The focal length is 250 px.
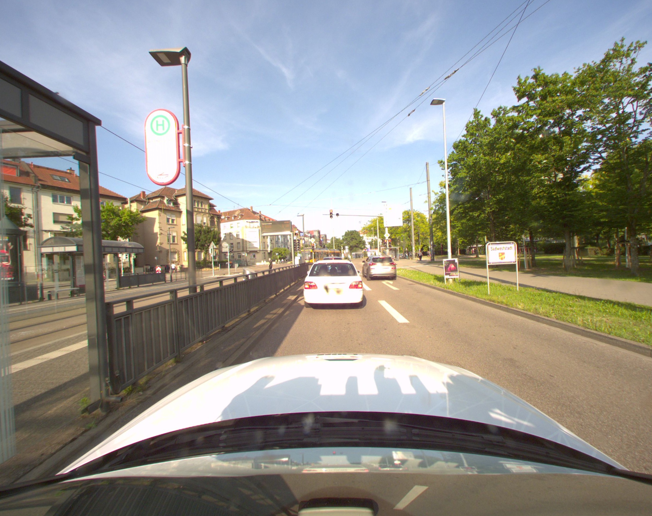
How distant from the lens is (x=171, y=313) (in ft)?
11.1

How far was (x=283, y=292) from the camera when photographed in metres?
9.79

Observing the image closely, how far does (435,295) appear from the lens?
9643 mm

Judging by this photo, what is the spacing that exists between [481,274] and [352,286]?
34.4 feet

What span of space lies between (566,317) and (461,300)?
3.24 meters

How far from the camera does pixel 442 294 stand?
991cm

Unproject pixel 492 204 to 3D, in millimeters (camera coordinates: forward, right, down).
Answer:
(17071, 11423, -3635)

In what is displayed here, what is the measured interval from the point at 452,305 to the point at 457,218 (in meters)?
18.2

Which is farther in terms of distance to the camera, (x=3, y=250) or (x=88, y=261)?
(x=88, y=261)

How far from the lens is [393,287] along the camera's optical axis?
1236 cm

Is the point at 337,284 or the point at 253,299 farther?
the point at 337,284

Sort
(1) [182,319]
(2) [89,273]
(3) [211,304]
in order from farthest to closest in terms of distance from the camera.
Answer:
(3) [211,304] → (1) [182,319] → (2) [89,273]

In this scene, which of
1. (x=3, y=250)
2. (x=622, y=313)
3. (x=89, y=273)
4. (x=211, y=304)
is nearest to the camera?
(x=3, y=250)

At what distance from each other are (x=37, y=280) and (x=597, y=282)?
1934 centimetres

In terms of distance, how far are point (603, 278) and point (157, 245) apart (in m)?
59.3

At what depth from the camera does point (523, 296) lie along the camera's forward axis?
7365mm

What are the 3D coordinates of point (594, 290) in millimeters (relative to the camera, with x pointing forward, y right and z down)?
(7659, 8365, 983)

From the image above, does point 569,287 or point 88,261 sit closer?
point 88,261

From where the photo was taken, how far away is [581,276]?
1082 cm

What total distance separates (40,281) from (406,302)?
12233 mm

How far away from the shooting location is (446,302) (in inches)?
321

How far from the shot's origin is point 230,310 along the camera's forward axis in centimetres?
531

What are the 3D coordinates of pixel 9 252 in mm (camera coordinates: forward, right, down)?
(1706, -2054, -36)
